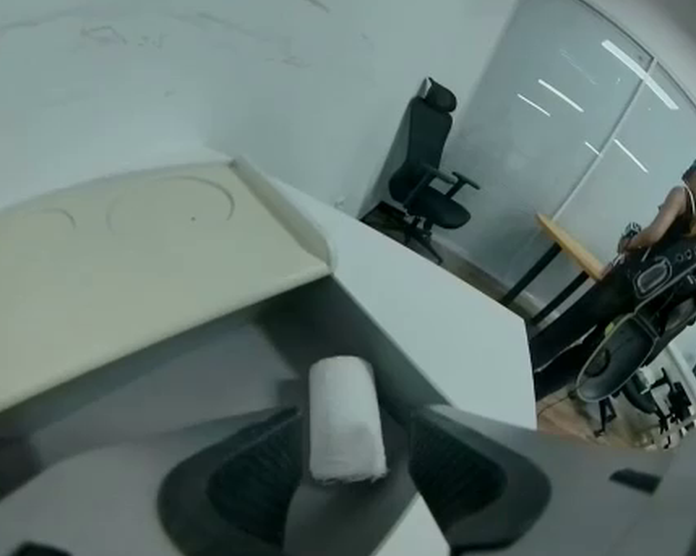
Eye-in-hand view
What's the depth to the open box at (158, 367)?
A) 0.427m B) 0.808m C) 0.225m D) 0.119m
D)
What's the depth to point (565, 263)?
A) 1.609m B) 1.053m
A)
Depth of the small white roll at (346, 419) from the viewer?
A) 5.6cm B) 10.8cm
B)
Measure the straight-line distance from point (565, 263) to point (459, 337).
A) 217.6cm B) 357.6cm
A)
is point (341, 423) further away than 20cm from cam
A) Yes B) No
B)
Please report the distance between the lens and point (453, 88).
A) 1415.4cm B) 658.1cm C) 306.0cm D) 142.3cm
D)
